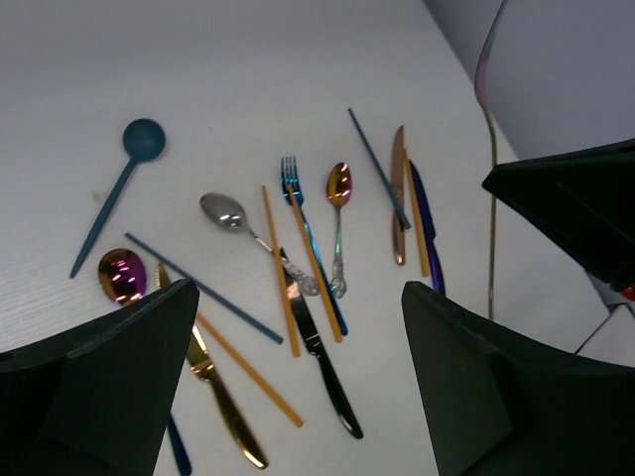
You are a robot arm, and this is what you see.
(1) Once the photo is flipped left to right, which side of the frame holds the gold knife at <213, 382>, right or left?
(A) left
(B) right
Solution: (B)
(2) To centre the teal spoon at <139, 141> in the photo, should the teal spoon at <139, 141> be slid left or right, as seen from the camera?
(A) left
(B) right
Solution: (B)
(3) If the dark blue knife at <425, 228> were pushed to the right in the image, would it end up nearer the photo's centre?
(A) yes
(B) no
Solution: (B)
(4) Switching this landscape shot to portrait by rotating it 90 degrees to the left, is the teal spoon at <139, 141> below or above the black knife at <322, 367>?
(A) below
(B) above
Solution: (A)
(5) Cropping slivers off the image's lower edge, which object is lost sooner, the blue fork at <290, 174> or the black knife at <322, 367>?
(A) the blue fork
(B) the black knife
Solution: (B)
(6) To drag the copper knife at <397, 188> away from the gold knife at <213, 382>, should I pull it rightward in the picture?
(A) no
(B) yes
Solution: (B)
